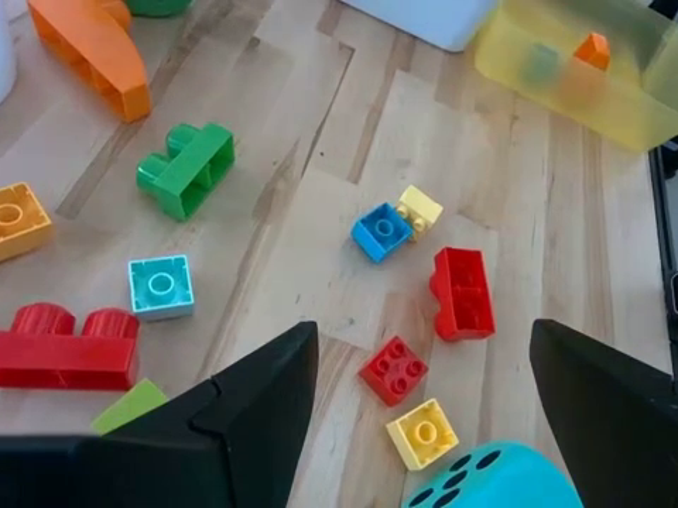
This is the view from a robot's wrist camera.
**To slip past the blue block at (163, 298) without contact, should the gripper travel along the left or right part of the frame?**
right

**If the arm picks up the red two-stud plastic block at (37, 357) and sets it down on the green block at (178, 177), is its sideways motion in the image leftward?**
no

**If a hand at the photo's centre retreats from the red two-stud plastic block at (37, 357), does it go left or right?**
right

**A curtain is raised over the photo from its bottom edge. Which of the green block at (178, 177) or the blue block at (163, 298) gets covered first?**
the blue block

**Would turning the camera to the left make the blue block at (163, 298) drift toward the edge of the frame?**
no

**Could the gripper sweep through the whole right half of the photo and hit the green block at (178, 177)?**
no

